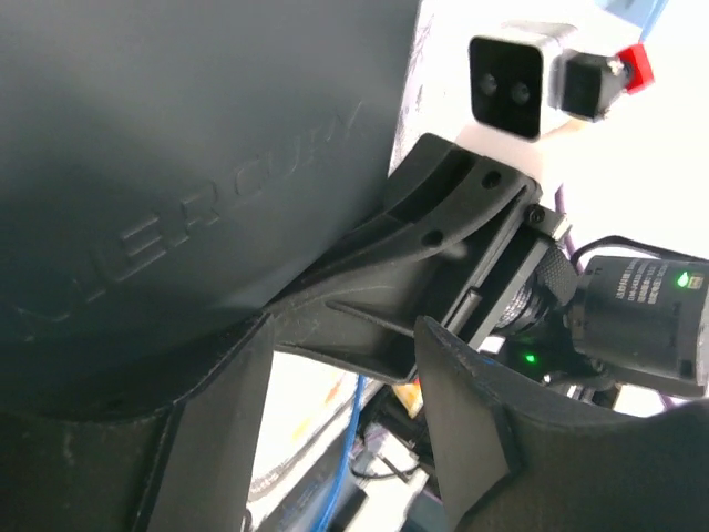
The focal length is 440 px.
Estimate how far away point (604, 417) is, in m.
0.061
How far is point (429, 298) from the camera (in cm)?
18.1
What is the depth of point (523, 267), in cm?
17.8
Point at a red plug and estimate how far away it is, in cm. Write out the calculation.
Location: (634, 55)
Edges: (630, 46), (641, 89)
Span in the image = √((641 - 630)² + (89 - 46)²) = 44 px
True span ≈ 1.7 cm
Depth = focal length × true span / span in the image = 440 × 1.7 / 44 = 17.0 cm
